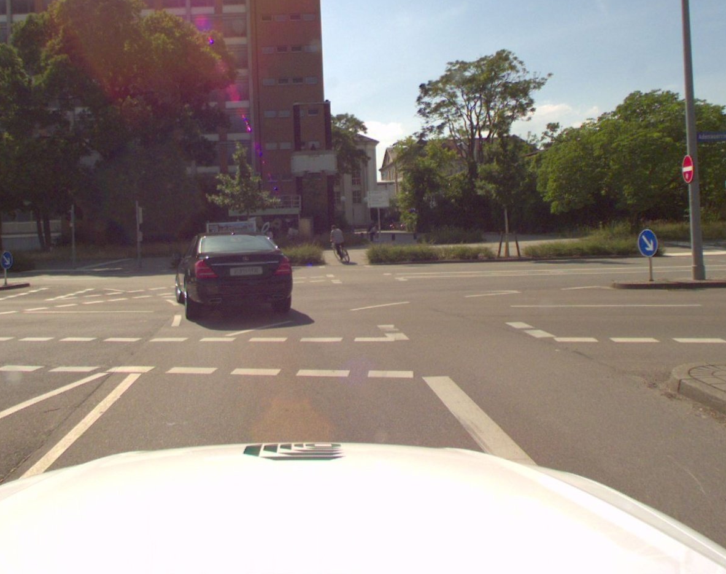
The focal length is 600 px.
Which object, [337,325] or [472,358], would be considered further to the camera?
[337,325]

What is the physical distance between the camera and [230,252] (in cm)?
935

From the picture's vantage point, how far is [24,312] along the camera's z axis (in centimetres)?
1195

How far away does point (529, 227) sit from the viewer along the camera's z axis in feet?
154

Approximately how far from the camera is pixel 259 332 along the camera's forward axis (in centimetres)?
863

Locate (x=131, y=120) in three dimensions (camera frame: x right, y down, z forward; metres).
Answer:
(-15.11, -10.65, 36.25)

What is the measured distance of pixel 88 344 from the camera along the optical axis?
7.88m

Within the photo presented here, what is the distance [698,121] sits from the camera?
1378 cm

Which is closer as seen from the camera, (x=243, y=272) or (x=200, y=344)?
(x=200, y=344)

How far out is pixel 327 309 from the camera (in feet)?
36.1

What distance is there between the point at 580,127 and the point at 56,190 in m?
32.5

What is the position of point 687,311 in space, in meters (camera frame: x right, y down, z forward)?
(4.79, 0.31, 9.81)

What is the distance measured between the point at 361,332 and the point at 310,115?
6072cm

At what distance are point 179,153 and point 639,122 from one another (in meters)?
28.1

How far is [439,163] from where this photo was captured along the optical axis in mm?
66730

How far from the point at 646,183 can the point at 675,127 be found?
11.6 feet

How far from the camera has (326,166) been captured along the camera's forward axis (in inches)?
1770

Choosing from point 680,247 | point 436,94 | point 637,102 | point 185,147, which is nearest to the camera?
point 680,247

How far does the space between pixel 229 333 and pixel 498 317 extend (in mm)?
4040

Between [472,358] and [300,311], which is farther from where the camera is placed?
[300,311]

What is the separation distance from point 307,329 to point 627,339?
162 inches

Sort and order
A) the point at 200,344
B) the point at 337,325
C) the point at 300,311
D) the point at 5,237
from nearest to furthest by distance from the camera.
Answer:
1. the point at 200,344
2. the point at 337,325
3. the point at 300,311
4. the point at 5,237

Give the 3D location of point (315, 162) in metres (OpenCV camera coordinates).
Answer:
(-3.80, -9.41, 44.84)
